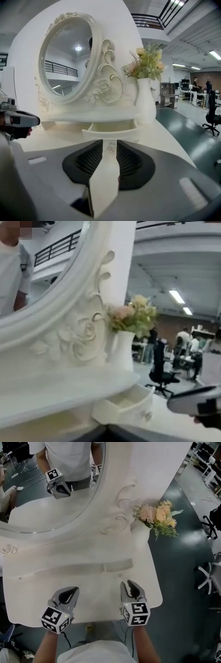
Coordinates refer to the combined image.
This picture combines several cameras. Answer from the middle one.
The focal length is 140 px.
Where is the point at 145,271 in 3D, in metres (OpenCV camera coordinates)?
(0.861, -1.505, 3.465)

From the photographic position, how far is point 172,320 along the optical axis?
16.837 ft

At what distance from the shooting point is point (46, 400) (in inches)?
7.31

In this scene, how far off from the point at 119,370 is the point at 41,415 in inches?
10.76

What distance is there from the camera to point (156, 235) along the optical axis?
224.6cm

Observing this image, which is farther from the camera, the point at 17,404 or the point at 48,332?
the point at 48,332

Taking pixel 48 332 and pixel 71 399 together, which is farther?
pixel 48 332

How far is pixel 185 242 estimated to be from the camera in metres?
2.022

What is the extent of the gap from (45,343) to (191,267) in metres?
3.299

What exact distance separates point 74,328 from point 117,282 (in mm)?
232

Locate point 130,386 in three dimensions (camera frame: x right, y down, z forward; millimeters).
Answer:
(47, 126, 312)

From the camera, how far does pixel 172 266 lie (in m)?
2.865

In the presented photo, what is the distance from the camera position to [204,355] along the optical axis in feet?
5.188

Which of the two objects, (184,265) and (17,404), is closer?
(17,404)

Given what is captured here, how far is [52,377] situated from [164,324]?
5.394 metres

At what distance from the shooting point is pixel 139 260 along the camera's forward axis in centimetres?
278.2

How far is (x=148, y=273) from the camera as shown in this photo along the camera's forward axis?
355.6cm

